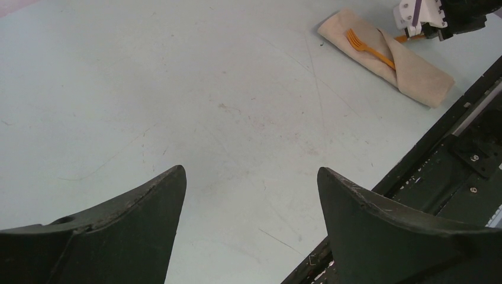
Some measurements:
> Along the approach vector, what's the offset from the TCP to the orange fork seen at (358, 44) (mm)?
Roughly 370 mm ahead of the tips.
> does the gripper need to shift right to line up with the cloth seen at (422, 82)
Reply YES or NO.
YES.
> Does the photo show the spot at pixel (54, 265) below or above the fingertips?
The spot at pixel (54, 265) appears below the fingertips in the photo.
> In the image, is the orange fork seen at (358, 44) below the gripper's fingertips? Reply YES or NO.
NO.
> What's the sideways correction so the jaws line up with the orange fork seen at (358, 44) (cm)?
Looks like 20.5 cm right.
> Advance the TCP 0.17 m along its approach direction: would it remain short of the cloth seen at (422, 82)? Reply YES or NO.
YES.
